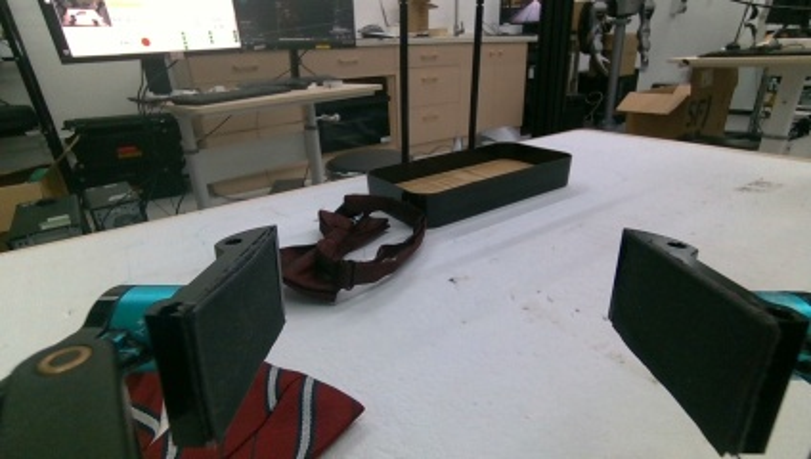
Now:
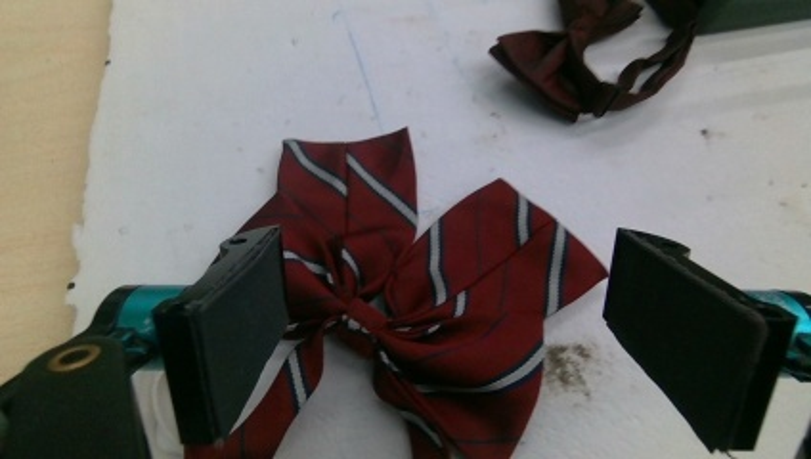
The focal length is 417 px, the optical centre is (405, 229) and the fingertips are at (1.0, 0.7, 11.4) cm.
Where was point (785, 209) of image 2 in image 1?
[528, 311]
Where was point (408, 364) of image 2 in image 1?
out of view
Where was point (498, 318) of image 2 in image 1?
out of view
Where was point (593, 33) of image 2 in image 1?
[345, 239]
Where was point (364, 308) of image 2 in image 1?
out of view
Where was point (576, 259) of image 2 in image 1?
[327, 402]
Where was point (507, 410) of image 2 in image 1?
out of view
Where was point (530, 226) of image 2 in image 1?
[278, 389]
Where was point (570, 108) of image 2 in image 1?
[325, 289]
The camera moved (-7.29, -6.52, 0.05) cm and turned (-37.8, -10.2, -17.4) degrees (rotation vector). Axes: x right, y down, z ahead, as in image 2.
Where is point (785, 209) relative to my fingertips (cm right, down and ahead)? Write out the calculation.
In image 1: (528, 311)
Lens distortion: small
With the camera's turn undone = (528, 311) rotated by (37.8, 10.2, 17.4) degrees = (638, 73)
Parallax in x = 638 - 785 = -147 px
Pixels from centre = 638 - 405 = 233 px
Depth = (focal length × move right - pixels from centre × move ahead) / parallax = (417 × (-7.29) - 233 × 0.05) / (-147) = (-3039.93 - 11.65) / (-147) = -3051.58 / (-147) = 20.8 cm
Right of the camera ≈ 19.2 cm
Down from the camera ≈ -1.0 cm
Offset = (right, down, depth) - fingertips = (19.2, -1.0, 20.8) - (1.0, 0.7, 11.4) = (18.2, -1.7, 9.4) cm
Between the fingers? no
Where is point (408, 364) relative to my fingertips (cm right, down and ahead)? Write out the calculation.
In image 1: out of view, so can't triangulate
Depth by eye ≈ 14.2 cm
Right of the camera = (x - centre x) × depth / focal length = (408 - 405) × 14.2 / 417 = 0.1 cm
Down from the camera = (y - centre y) × depth / focal length = (364 - 229) × 14.2 / 417 = 4.6 cm
Offset = (right, down, depth) - fingertips = (0.1, 4.6, 14.2) - (1.0, 0.7, 11.4) = (-0.9, 3.9, 2.8) cm
Between the fingers? no
